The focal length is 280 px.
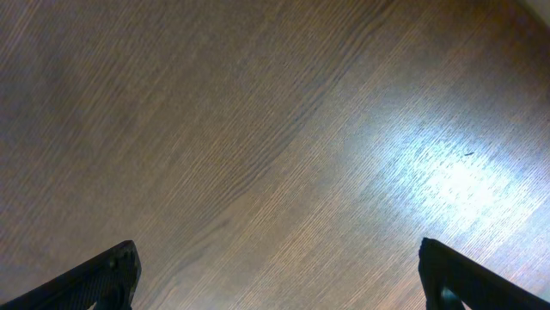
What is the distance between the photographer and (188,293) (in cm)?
33.0

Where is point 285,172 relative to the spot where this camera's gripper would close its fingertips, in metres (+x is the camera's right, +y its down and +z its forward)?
(0.015, -0.014, 0.213)

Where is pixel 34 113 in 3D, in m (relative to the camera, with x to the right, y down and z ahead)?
(-0.242, -0.041, 0.281)

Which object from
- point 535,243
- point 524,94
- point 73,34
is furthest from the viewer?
point 535,243

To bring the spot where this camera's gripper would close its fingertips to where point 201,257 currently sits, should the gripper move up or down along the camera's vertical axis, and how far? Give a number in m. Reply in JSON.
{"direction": "down", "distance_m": 0.085}

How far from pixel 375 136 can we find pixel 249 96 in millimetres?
143

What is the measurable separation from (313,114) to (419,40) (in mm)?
134

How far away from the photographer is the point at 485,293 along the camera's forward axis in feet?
0.21

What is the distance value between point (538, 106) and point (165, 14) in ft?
1.35

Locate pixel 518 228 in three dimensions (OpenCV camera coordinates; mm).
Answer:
(300, 91, 336)

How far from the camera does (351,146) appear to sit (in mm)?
306

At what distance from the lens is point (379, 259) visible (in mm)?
335

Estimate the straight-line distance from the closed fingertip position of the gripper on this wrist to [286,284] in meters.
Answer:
0.27

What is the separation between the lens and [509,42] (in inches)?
11.51

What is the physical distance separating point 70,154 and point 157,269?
159 mm

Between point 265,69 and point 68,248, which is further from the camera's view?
point 68,248

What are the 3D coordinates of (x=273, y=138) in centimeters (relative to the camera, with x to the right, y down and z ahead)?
(0.1, -1.7, 30.0)

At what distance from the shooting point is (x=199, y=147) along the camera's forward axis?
0.30 meters

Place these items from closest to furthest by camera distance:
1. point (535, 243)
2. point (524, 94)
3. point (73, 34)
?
point (73, 34) → point (524, 94) → point (535, 243)

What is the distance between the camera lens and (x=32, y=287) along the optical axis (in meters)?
0.32

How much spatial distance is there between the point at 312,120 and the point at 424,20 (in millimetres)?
154

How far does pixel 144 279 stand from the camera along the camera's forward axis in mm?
324

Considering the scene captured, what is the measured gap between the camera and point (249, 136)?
0.30 metres

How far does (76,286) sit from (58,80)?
287mm

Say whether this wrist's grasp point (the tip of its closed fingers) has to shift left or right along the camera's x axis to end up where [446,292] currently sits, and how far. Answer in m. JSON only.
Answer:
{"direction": "right", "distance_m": 0.051}

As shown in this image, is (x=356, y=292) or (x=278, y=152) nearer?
(x=278, y=152)

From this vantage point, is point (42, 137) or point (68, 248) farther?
point (68, 248)
